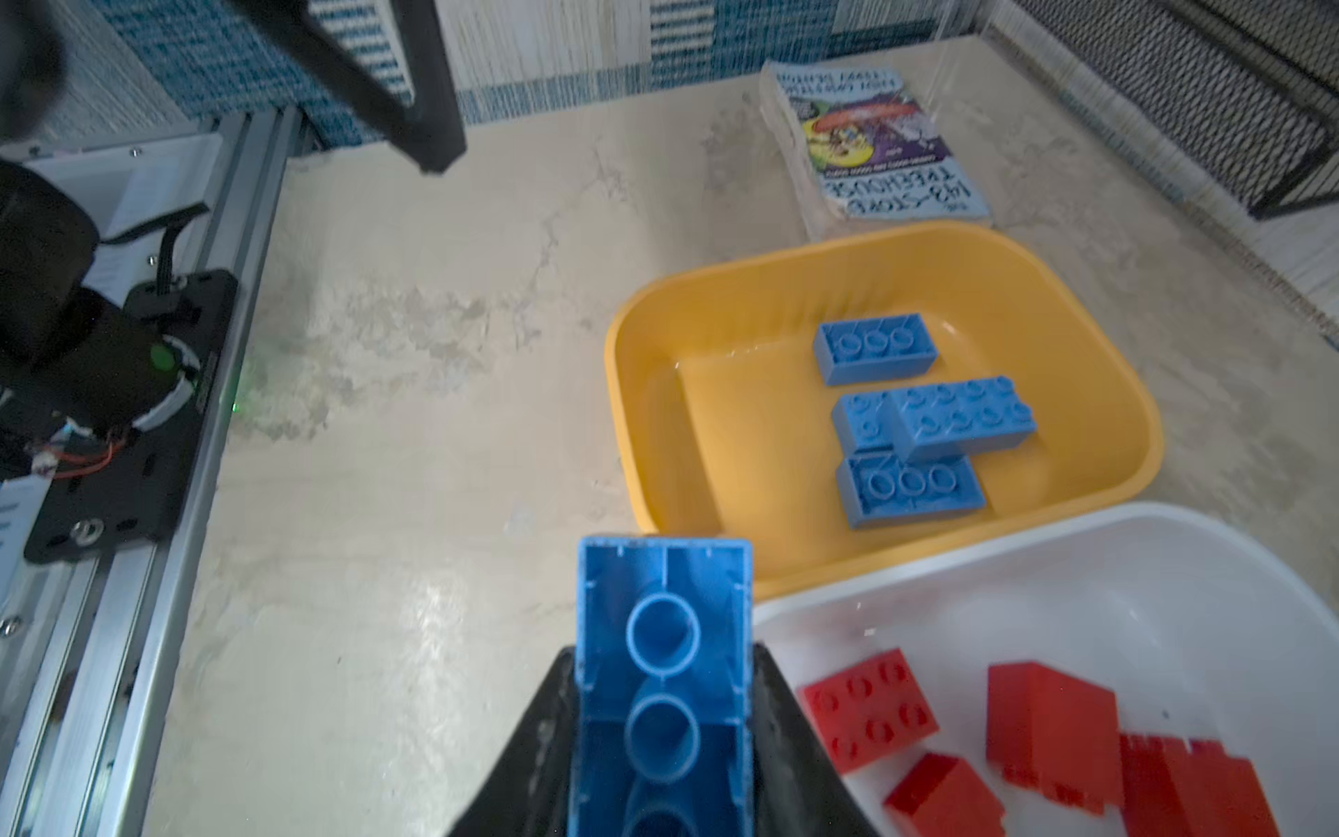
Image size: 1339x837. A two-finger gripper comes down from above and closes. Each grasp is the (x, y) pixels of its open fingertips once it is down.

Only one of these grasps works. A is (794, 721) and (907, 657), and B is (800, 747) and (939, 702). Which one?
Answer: B

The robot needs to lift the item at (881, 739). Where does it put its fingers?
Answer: [[785, 729], [937, 694]]

